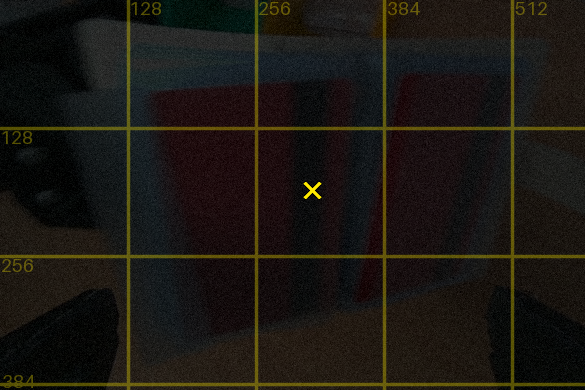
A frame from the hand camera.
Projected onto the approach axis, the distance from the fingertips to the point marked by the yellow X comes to 1.4 in.
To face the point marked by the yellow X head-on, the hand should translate 0.1 in to the right and 0.5 in up.
